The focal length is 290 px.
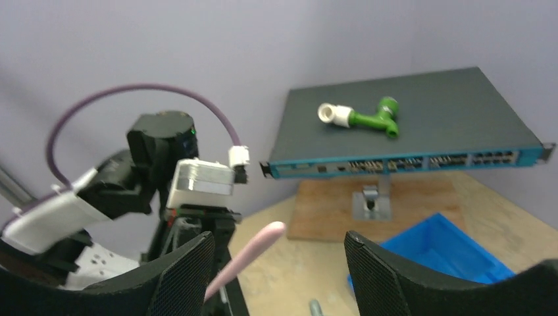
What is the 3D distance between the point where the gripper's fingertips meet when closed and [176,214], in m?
0.159

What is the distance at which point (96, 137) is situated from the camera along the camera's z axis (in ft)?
2.053

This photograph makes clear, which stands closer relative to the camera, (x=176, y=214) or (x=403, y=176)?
(x=176, y=214)

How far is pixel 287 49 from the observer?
69.4cm

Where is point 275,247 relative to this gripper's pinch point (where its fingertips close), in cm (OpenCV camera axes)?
(-2.1, 19.5, 62.5)

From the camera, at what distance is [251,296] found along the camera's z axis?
2.222 feet

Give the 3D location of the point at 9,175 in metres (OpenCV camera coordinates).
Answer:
(-0.570, 0.029, 0.587)

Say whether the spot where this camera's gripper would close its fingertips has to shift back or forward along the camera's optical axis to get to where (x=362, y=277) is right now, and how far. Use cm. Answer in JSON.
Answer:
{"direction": "back", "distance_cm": 3.7}

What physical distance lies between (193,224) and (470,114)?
0.520 metres

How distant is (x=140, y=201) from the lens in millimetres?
342

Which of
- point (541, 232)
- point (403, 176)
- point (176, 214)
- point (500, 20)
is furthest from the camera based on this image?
point (403, 176)

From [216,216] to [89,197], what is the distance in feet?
0.587

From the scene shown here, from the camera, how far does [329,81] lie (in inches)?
30.89

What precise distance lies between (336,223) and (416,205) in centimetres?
21.9

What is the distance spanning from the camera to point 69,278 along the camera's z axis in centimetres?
44.6

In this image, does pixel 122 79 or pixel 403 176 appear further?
pixel 403 176

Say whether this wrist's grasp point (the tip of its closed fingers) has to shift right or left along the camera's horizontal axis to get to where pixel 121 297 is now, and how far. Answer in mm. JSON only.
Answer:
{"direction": "left", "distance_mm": 31}

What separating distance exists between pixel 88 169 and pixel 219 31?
1.418 feet

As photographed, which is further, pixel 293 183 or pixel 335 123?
pixel 293 183

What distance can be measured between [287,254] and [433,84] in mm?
535

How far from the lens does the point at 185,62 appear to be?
2.040ft

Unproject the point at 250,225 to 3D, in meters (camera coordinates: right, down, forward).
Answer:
(-0.100, 0.190, 0.849)

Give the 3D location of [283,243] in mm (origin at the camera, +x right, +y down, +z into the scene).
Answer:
(0, 221, 776)

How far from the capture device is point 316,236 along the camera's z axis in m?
0.752

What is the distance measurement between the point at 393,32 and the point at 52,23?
0.771 m

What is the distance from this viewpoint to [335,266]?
2.264 feet

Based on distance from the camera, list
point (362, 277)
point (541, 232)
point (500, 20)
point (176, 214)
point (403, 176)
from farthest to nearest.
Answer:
point (403, 176), point (541, 232), point (500, 20), point (176, 214), point (362, 277)
